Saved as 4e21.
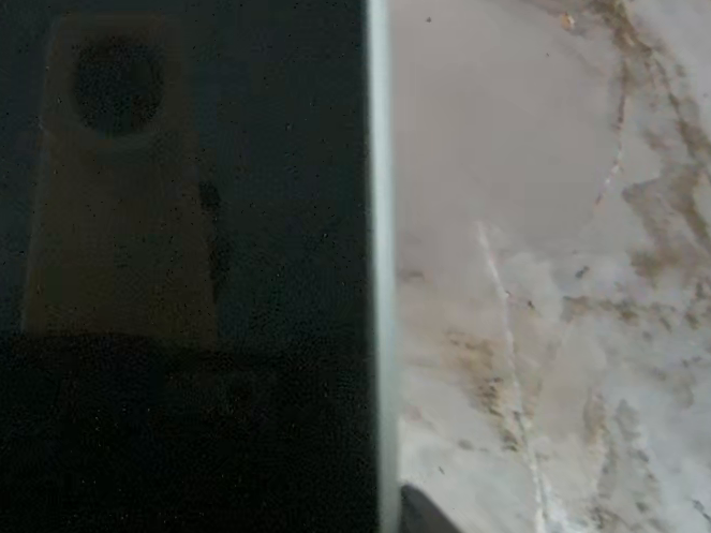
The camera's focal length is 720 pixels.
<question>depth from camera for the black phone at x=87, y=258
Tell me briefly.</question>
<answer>It's about 8.3 cm away.</answer>
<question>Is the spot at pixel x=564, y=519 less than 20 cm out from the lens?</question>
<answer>No</answer>
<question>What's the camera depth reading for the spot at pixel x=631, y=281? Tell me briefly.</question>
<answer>I'd say 26.0 cm.</answer>
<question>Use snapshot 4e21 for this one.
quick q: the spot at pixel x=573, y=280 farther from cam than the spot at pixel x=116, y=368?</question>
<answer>Yes</answer>
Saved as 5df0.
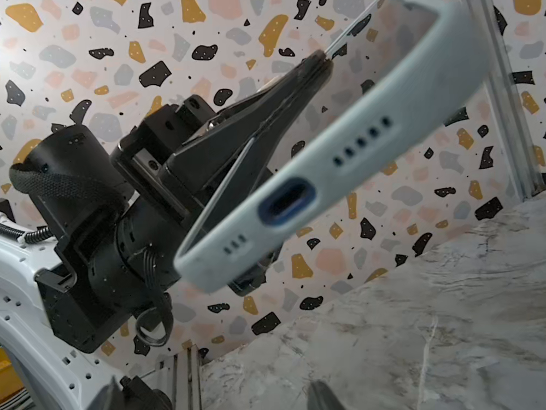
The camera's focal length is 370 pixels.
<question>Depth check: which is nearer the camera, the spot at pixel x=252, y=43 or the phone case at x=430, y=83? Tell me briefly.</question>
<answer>It's the phone case at x=430, y=83.</answer>
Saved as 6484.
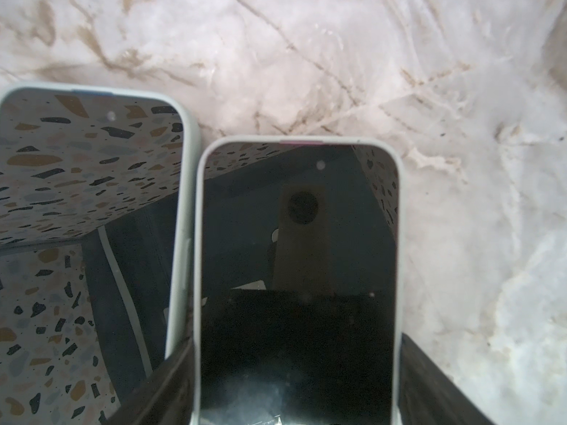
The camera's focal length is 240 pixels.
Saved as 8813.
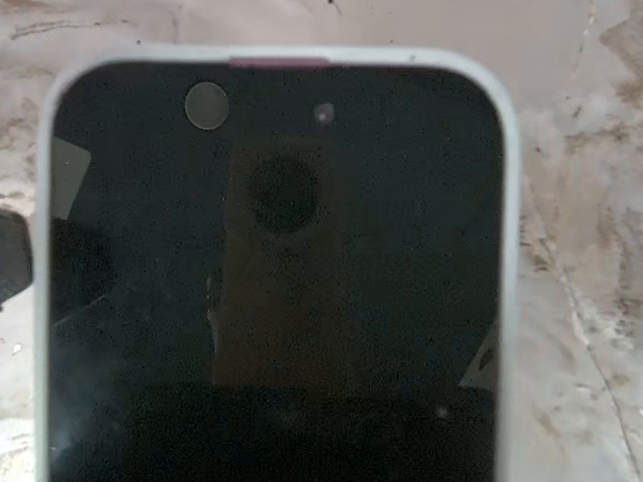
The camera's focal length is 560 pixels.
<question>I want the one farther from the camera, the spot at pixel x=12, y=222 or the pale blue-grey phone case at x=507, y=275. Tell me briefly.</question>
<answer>Probably the spot at pixel x=12, y=222.</answer>
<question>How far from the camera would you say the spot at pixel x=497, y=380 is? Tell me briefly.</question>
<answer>It's about 8.9 cm away.</answer>
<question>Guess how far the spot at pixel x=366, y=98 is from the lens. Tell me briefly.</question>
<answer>It's roughly 8.4 cm from the lens.</answer>
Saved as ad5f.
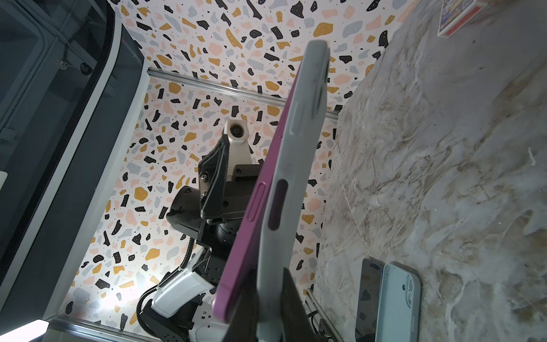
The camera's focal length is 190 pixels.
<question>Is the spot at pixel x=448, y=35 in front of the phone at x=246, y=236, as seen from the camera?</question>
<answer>No</answer>
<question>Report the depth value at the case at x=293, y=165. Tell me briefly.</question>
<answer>Roughly 8.5 cm from the viewpoint.</answer>
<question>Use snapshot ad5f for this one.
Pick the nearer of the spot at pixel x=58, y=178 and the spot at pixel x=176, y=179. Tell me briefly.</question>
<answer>The spot at pixel x=176, y=179 is nearer.</answer>
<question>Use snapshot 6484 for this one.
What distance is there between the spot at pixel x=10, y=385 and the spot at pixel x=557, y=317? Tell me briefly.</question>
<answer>It's about 21.3 cm.</answer>
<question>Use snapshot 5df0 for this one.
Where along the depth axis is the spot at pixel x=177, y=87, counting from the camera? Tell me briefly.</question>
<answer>About 65.8 cm.</answer>
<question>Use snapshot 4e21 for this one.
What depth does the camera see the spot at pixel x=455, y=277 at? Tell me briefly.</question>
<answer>That's 24.9 cm.</answer>
